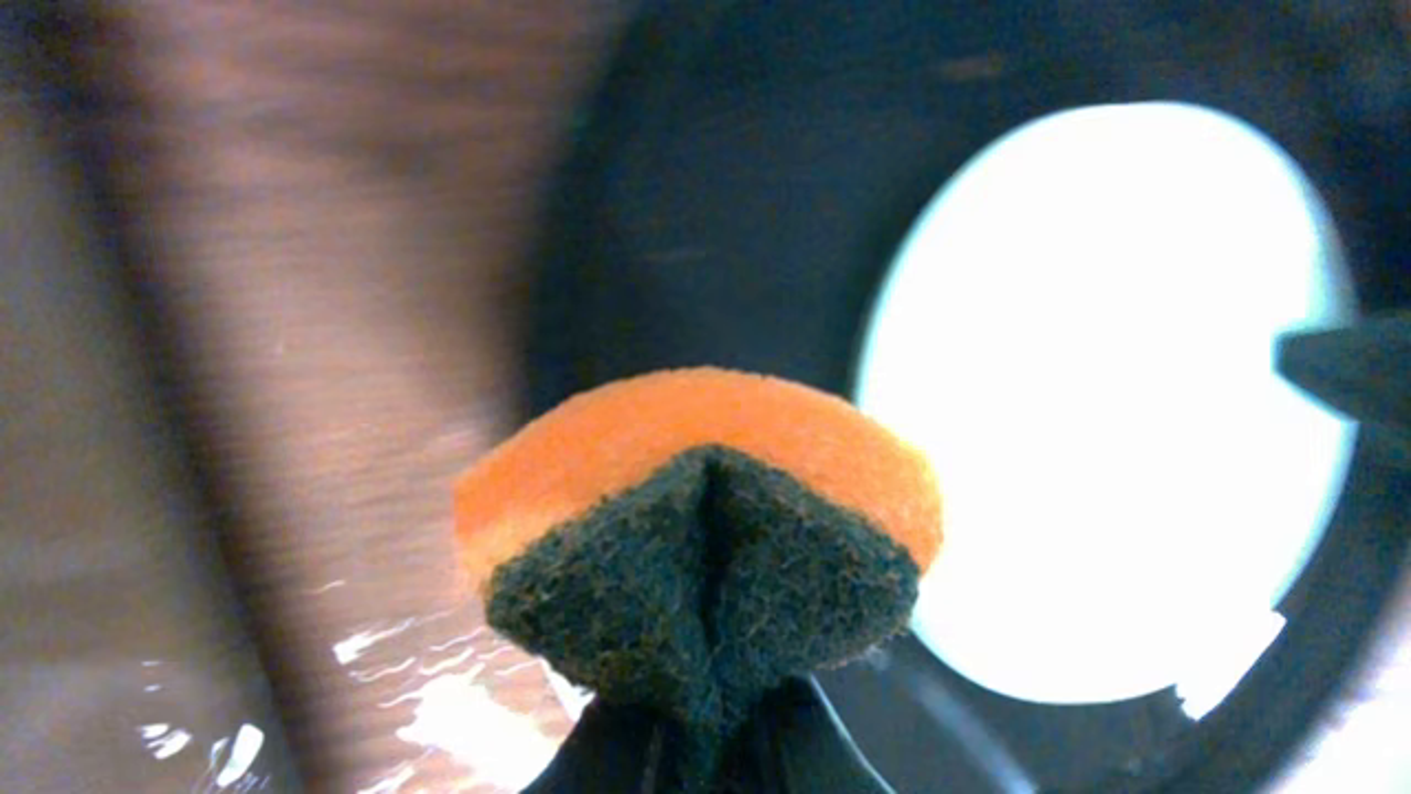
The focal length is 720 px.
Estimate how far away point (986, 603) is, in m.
0.242
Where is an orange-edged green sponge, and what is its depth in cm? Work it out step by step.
Pixel: (697, 521)
Edge pixels: (543, 655), (864, 414)
Span in pixels = sqrt((864 - 543)**2 + (655 - 414)**2) = 401 px
Real span ~ 4.4 cm
Distance = focal length * real span / span in pixels = 720 * 4.4 / 401 = 7.9 cm
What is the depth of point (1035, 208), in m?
0.229
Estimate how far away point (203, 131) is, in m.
0.161
